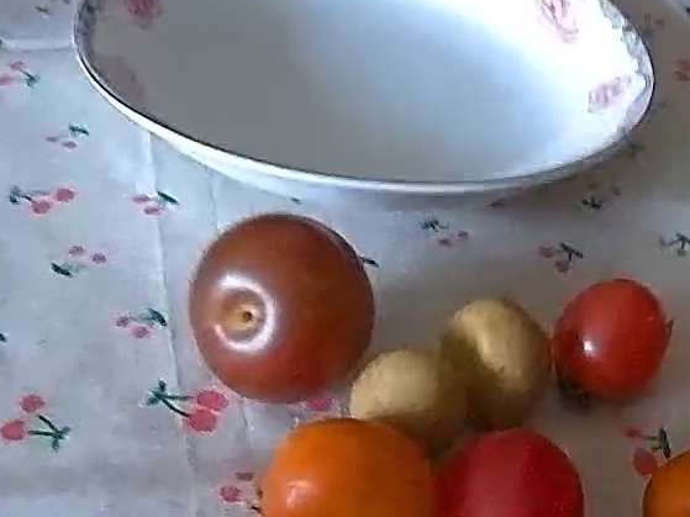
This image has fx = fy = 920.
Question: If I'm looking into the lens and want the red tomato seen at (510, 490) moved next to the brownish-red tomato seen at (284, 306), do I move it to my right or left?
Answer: Right.

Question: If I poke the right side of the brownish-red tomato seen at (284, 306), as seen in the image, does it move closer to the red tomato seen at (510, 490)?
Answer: No.

